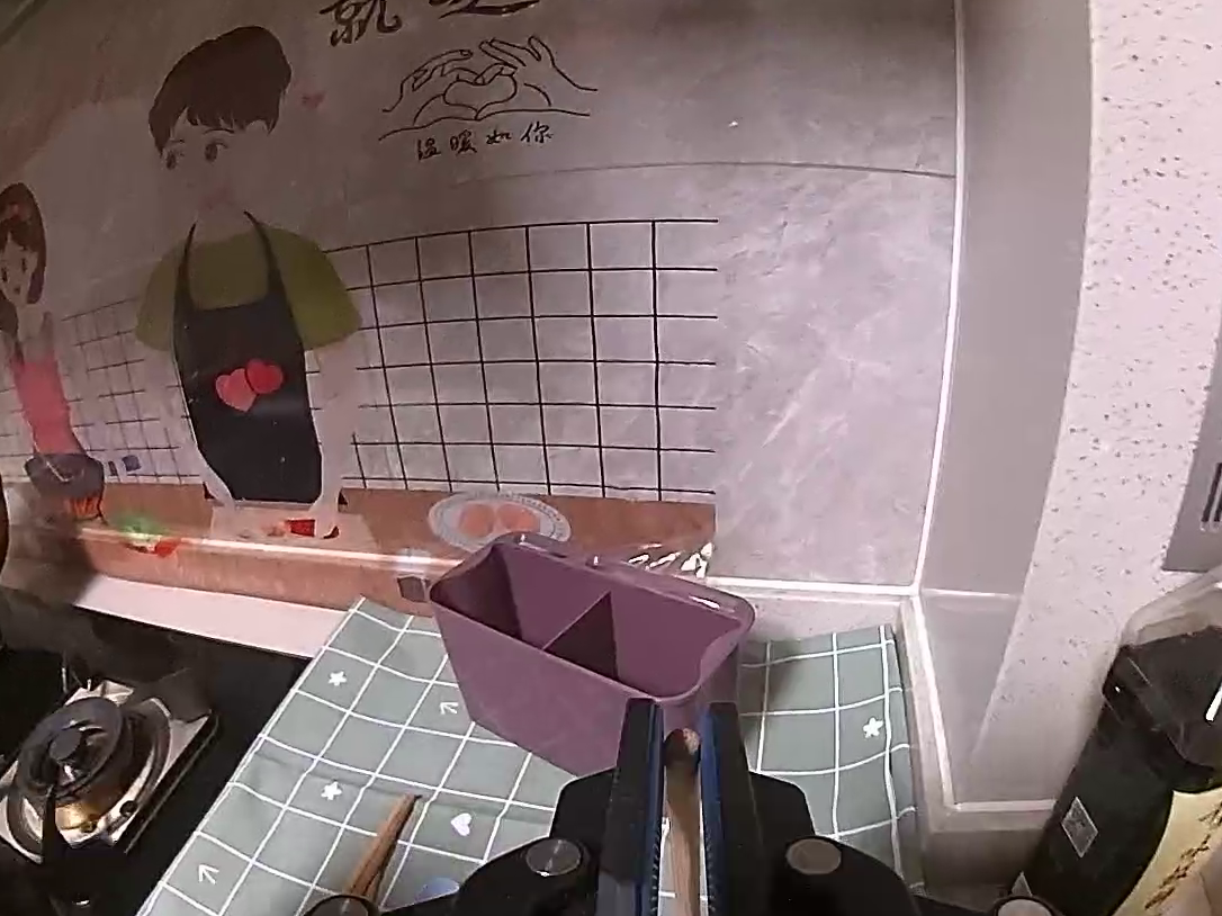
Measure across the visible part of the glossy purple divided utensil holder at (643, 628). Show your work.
Real size: about 13.3 cm
Edges: (549, 760), (606, 560)
Size in the image = sqrt((606 - 549)^2 + (760 - 560)^2) = 208 px
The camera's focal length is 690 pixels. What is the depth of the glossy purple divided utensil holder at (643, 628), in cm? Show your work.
Distance = focal length * real size / size in the image = 690 * 13.3 / 208 = 44.1 cm
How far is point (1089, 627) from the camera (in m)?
0.255
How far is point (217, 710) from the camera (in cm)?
44.5
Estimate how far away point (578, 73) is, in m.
0.343
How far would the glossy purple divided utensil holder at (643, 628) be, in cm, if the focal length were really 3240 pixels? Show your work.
Distance = focal length * real size / size in the image = 3240 * 13.3 / 208 = 207.2 cm
